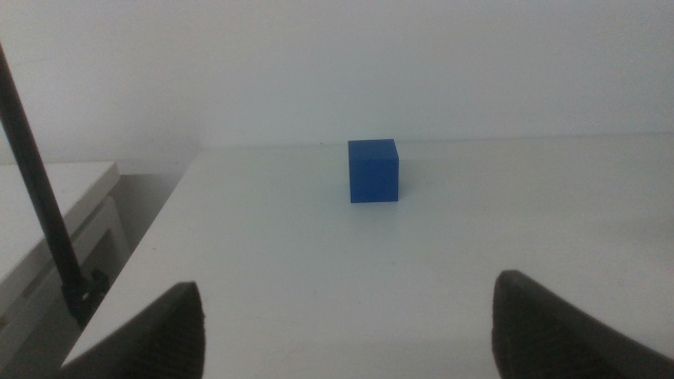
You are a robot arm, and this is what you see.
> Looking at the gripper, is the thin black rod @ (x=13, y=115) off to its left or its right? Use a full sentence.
The lateral correction needed for the thin black rod @ (x=13, y=115) is to the left.
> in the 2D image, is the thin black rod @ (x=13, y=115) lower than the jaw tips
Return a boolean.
False.
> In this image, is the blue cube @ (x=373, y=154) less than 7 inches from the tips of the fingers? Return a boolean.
false
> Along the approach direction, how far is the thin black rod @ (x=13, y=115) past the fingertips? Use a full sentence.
Looking down the gripper's axis, the fingertips are behind the thin black rod @ (x=13, y=115) by 0.317 metres.
